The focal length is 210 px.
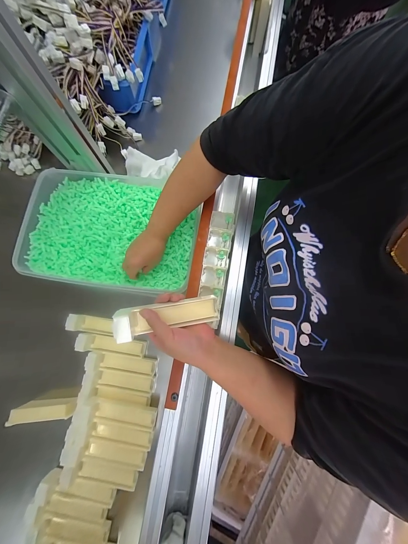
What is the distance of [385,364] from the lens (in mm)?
158

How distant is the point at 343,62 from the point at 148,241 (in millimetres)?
339

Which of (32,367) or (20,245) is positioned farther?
(32,367)

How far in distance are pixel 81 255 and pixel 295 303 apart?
432 mm

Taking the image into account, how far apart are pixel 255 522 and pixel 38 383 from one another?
73.52 inches

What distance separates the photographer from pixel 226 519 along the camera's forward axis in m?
0.72

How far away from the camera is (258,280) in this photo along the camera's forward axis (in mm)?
346

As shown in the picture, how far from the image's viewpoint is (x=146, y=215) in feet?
1.55

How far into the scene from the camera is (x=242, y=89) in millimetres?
702

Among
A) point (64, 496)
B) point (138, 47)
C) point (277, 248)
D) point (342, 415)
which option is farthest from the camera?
point (138, 47)

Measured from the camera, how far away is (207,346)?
279 mm

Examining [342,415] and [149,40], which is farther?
[149,40]

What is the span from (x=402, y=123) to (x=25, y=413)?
688mm

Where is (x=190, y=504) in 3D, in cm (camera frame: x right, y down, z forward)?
(-2.7, 46.9, 42.1)

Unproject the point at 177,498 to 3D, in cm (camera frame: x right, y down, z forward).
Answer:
(-5.4, 45.7, 42.2)

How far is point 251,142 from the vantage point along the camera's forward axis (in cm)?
25.8

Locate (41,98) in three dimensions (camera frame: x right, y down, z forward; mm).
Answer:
(-246, -262, 315)

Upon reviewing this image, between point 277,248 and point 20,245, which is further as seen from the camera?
point 20,245

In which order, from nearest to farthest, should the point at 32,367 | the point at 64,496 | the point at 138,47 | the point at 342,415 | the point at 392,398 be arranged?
the point at 392,398, the point at 342,415, the point at 64,496, the point at 138,47, the point at 32,367

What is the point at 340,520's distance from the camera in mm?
337

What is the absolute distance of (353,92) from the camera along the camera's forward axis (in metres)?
0.17

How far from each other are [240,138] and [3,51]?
30.9 centimetres

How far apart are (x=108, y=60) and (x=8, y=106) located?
30.2cm
